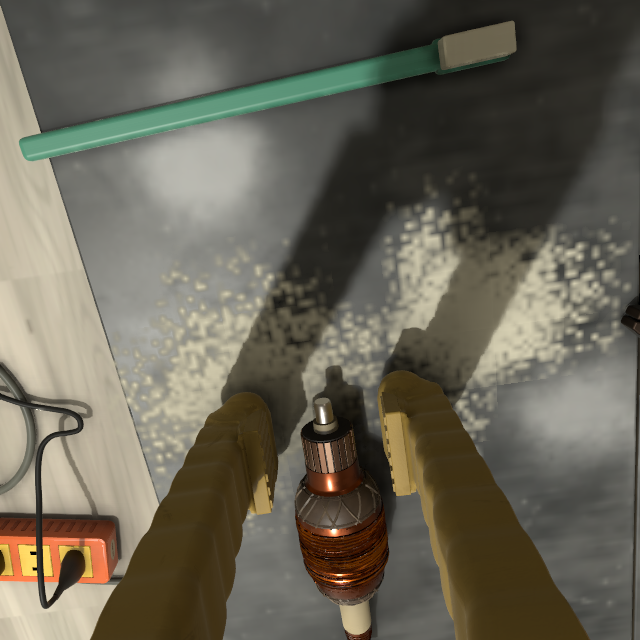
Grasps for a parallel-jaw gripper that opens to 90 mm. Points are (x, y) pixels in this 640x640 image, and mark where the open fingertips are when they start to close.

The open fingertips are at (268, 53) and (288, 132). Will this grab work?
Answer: Yes

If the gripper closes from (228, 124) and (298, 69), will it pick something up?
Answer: No

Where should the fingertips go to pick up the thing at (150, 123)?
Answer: [[250, 51], [270, 142]]

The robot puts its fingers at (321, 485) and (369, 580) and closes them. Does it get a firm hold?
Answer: No

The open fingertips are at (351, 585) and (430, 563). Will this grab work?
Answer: No

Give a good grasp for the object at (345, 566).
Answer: [[269, 494], [403, 471]]

